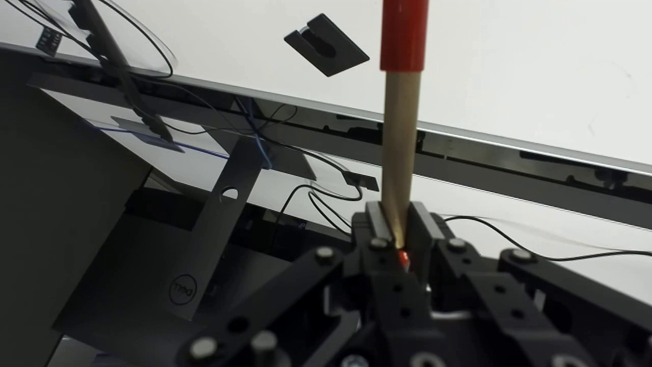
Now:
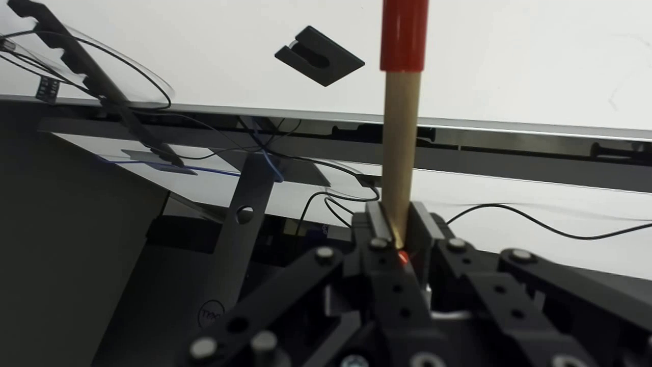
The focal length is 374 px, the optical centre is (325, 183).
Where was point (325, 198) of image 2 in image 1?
[308, 191]
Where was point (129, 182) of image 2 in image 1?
[113, 151]
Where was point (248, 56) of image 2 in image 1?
[258, 36]
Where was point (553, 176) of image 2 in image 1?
[530, 195]
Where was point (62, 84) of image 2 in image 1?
[64, 39]
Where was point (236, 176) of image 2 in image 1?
[224, 158]
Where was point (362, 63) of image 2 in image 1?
[367, 58]
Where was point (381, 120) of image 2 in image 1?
[380, 118]
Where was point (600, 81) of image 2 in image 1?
[583, 106]
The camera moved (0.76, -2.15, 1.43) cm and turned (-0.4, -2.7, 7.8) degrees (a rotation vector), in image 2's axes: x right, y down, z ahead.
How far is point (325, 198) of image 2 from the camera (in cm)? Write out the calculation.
In image 1: (308, 191)
Lens distortion: small
Corrected for the turn = (308, 191) rotated by (0.4, 2.7, -7.8) degrees = (327, 189)
Disparity in y = 189 - 198 = -9 px, too small to triangulate
Estimated depth: about 100.5 cm
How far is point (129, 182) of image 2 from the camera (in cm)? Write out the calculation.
In image 1: (113, 151)
Lens distortion: small
Corrected for the turn = (113, 151) rotated by (0.4, 2.7, -7.8) degrees = (133, 176)
Disparity in y = 176 - 182 = -6 px, too small to triangulate
Estimated depth: about 149.0 cm
